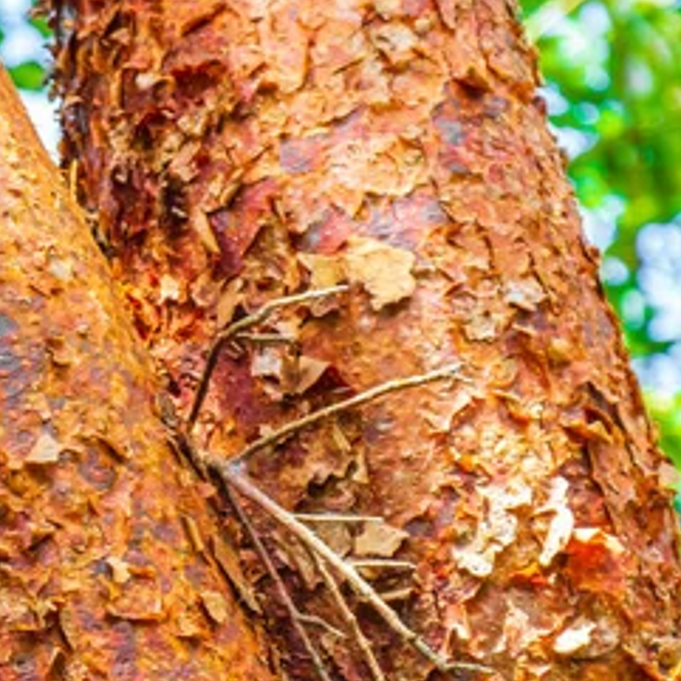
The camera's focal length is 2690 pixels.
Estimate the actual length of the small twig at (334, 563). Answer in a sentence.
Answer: My estimate is 0.16 m.
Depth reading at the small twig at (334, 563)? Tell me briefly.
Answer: Roughly 1.26 m from the viewpoint.
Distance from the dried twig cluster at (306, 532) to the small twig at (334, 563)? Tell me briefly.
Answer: Straight line: 0.02 m.
